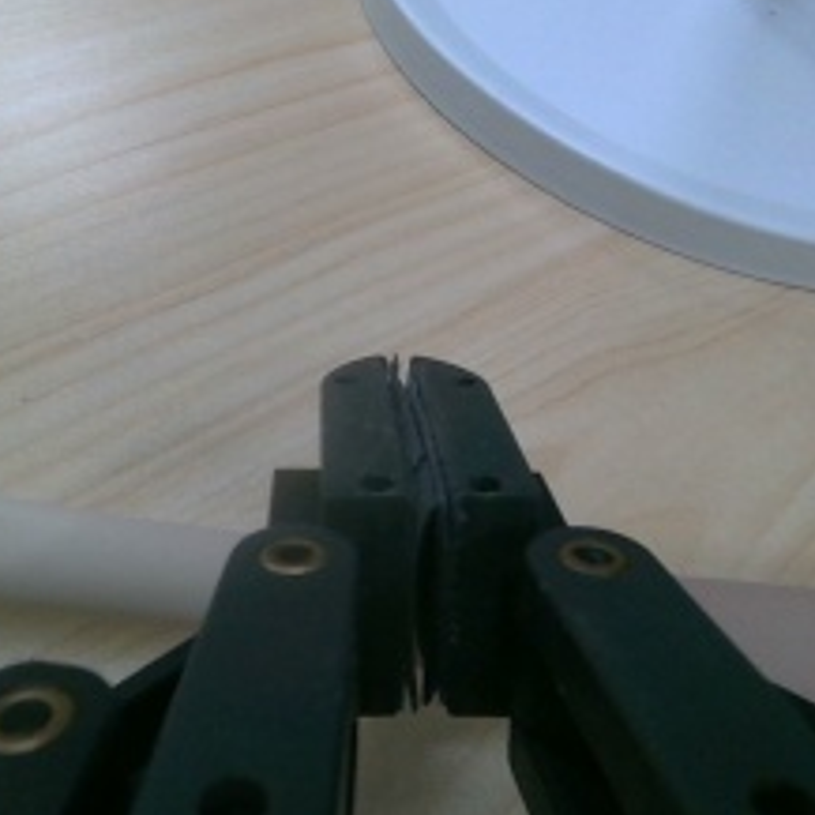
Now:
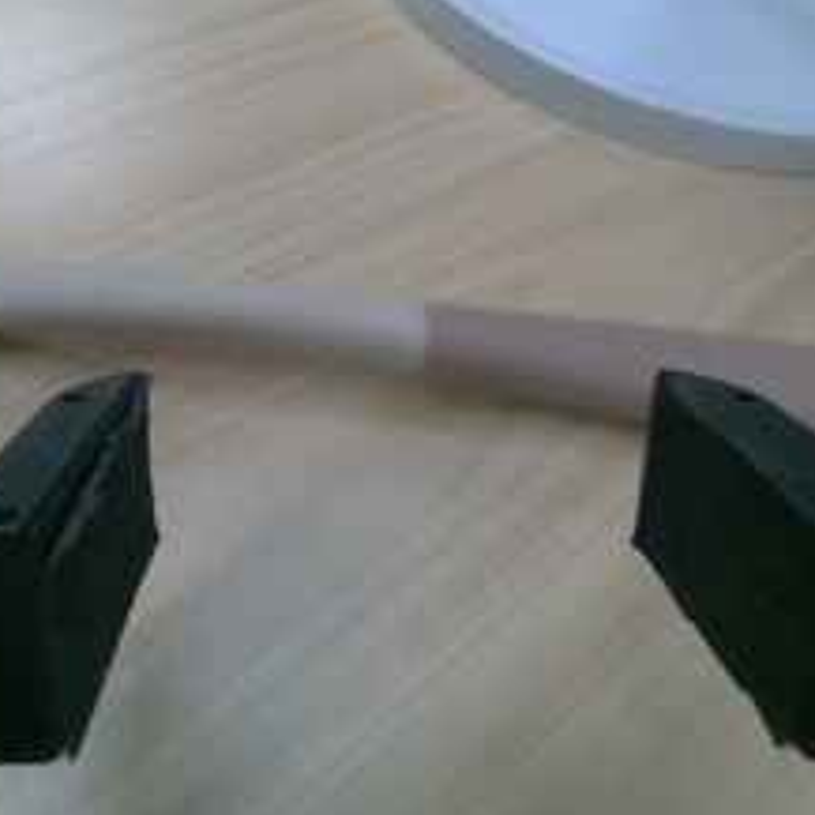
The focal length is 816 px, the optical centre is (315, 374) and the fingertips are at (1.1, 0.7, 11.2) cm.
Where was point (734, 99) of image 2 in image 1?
[809, 202]
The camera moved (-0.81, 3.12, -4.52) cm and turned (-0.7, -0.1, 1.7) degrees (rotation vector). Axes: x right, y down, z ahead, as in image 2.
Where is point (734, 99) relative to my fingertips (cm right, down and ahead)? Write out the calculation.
Same point in image 1: (809, 202)
Lens distortion: small
Corrected for the turn = (809, 202) rotated by (0.7, 0.1, -1.7) degrees = (807, 177)
Parallax in y = 177 − 99 = 78 px
Pixels from centre = 177 − 374 = -197 px
Depth = (focal length × move down − pixels from centre × move ahead) ÷ parallax = (816 × 3.12 − (-197) × (-4.52)) ÷ 78 = (2545.92 − 890.44) ÷ 78 = 1655.48 ÷ 78 = 21.2 cm
Right of the camera = (x − centre x) × depth ÷ focal length = (734 − 315) × 21.2 ÷ 816 = 10.9 cm
Down from the camera = (y − centre y) × depth ÷ focal length = (99 − 374) × 21.2 ÷ 816 = -7.1 cm
From the fingertips = (right, down, depth) − fingertips = (10.9, -7.1, 21.2) − (1.1, 0.7, 11.2) = (9.8, -7.8, 10.0) cm
Between the fingers? no
